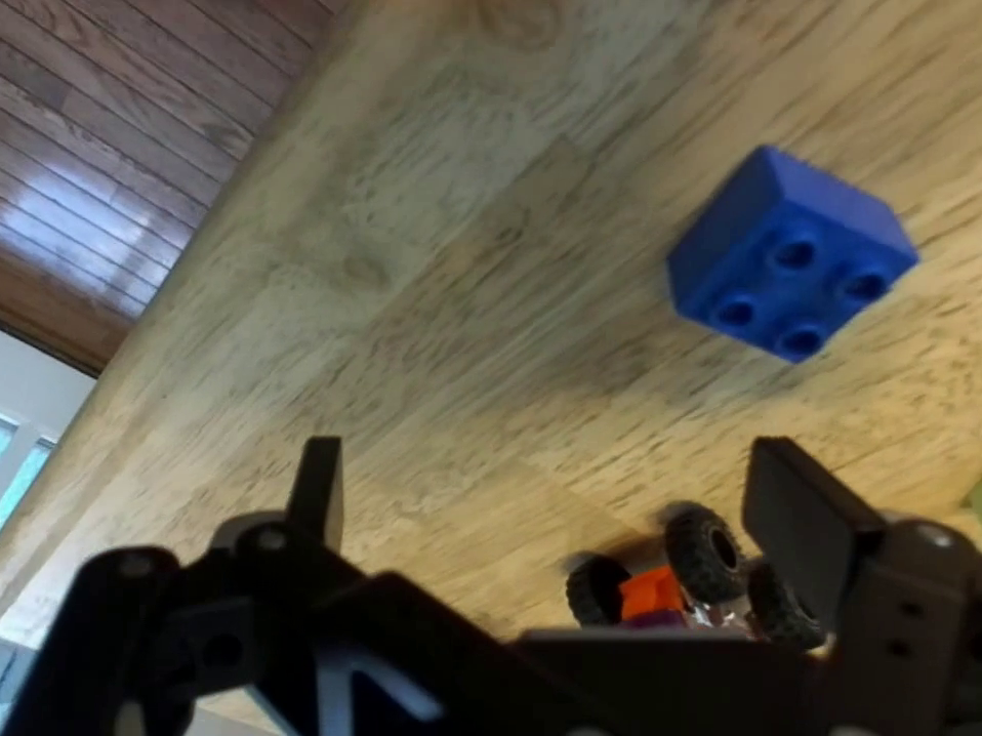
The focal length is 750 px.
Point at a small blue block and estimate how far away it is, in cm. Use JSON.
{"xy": [795, 250], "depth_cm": 14.3}
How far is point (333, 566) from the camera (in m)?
0.109
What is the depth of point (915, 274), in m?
0.167
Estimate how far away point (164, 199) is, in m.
1.347
